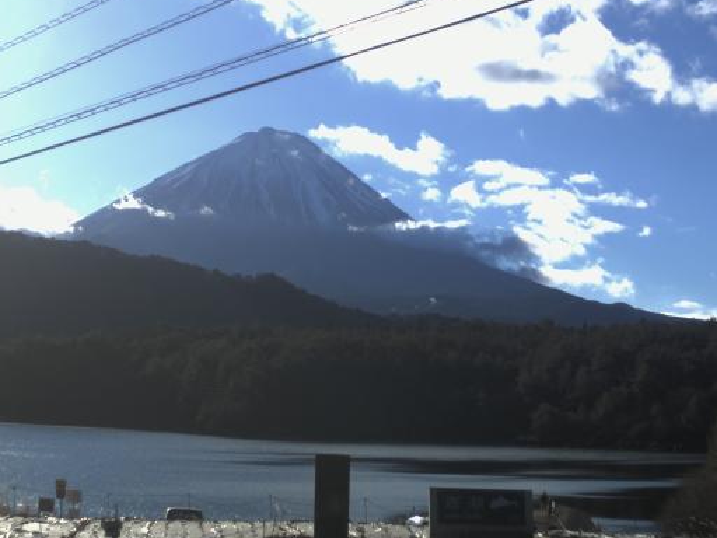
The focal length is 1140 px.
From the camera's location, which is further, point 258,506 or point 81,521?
point 258,506

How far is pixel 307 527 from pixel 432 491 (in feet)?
12.9

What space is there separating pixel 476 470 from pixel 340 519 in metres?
57.4

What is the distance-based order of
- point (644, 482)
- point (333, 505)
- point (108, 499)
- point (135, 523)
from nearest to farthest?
point (333, 505), point (135, 523), point (108, 499), point (644, 482)

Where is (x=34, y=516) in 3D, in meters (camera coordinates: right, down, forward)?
(-6.63, 5.06, 23.47)

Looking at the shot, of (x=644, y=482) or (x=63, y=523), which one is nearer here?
(x=63, y=523)

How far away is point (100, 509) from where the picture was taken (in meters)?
46.6

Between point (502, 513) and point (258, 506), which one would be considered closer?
point (502, 513)

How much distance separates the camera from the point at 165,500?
50.3 metres

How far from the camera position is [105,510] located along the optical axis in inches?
1733

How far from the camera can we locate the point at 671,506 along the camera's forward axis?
47.1 m

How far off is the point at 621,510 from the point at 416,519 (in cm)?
2418

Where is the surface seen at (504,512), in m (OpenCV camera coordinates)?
(2.39, 3.97, 18.64)

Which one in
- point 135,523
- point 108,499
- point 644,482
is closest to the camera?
point 135,523

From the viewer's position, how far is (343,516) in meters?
18.3

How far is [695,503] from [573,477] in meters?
29.6

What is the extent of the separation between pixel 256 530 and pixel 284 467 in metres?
51.8

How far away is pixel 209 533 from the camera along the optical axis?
66.4ft

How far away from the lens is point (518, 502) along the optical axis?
18.7 m

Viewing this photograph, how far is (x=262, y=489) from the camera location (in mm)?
56536

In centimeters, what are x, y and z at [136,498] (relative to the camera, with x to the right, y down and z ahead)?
(-980, 1011, 5059)

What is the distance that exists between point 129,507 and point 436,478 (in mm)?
25355

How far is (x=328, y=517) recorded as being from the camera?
59.9 ft
